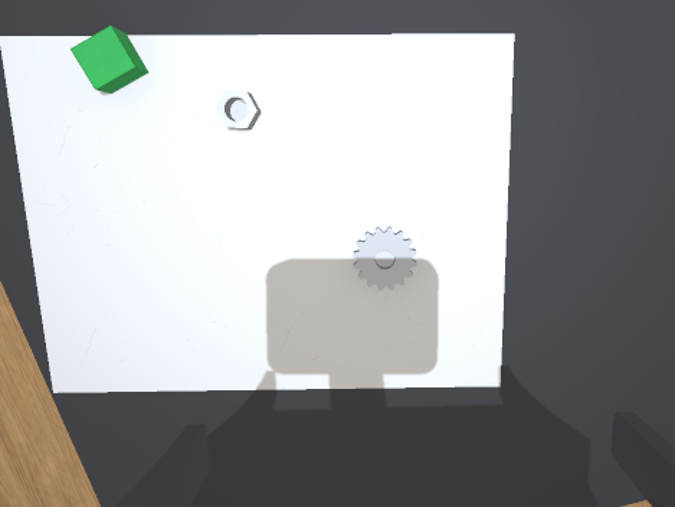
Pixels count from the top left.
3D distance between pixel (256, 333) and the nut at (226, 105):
177 millimeters
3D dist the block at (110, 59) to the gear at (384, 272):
243 millimeters
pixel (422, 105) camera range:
345 millimeters
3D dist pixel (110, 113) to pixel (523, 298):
347 millimeters
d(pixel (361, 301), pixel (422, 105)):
159 millimeters
